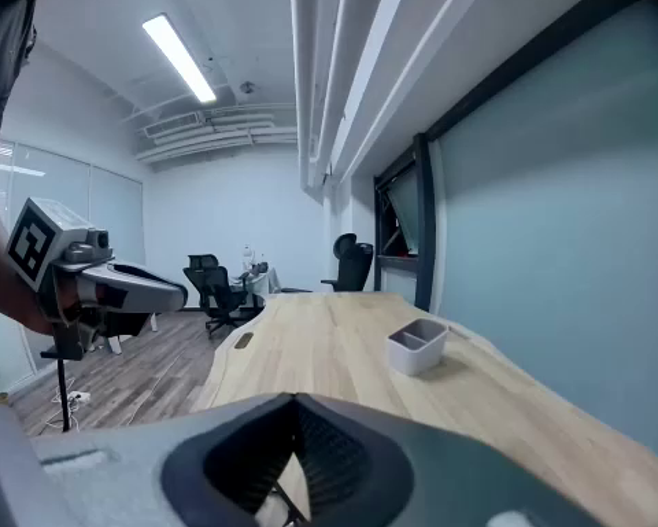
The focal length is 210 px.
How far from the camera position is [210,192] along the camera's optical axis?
118.96 inches

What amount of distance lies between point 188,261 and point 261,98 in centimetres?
276.3

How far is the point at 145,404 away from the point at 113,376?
65.8 centimetres

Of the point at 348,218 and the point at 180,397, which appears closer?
the point at 180,397

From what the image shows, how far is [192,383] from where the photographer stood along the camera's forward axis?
4.172 feet

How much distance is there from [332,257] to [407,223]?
52.52 inches

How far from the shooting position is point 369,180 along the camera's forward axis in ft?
7.95

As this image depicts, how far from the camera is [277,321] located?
2.430 feet

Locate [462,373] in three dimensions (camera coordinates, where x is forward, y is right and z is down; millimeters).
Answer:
(392, 306, 233)

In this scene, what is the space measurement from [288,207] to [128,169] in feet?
8.76

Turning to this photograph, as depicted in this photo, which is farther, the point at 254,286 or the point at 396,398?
the point at 254,286

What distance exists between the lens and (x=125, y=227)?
87.91 inches

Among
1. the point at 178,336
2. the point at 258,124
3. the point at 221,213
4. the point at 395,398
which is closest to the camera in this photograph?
the point at 395,398

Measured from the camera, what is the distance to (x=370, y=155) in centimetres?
178.5

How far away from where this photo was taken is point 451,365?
429 mm

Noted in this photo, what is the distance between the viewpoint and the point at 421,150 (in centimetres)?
138.0

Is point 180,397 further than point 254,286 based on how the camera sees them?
No

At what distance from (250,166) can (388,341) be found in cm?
351.7

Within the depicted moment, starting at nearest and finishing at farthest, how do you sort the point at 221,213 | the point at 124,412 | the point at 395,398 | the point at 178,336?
the point at 395,398 < the point at 124,412 < the point at 178,336 < the point at 221,213

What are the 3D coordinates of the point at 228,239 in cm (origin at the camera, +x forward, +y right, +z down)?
(309.5, -160.5, -41.8)

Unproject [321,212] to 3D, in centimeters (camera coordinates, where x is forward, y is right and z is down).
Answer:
(338.9, -11.3, -84.3)

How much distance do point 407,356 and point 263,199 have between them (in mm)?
3287

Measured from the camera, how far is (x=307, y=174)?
2.89 metres
